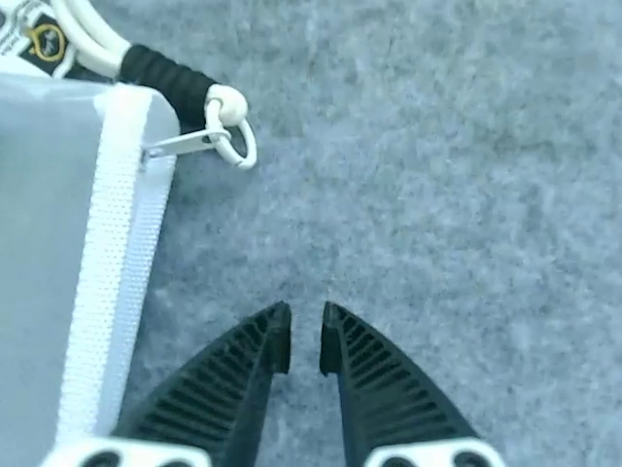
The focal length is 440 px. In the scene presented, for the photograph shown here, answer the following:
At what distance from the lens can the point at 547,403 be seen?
128mm

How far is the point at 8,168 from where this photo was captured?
131mm

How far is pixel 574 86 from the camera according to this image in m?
0.142

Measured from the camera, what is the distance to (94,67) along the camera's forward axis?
0.137 m

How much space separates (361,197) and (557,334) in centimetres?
7.1

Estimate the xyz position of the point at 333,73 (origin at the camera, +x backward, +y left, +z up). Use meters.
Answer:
(-0.141, -0.004, 0.052)

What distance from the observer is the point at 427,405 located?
3.43 inches

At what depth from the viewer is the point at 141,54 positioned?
0.443ft

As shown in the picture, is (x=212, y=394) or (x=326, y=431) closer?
(x=212, y=394)

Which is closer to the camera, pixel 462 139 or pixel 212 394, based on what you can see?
pixel 212 394

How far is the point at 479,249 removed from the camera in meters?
0.135

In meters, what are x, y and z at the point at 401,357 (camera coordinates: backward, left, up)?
(-0.102, -0.019, -0.029)

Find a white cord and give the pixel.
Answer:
(92,40)

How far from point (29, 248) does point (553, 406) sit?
0.160 meters

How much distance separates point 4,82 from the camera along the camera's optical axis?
128 millimetres

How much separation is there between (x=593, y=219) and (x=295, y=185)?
3.65 inches

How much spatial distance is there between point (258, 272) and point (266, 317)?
0.066ft
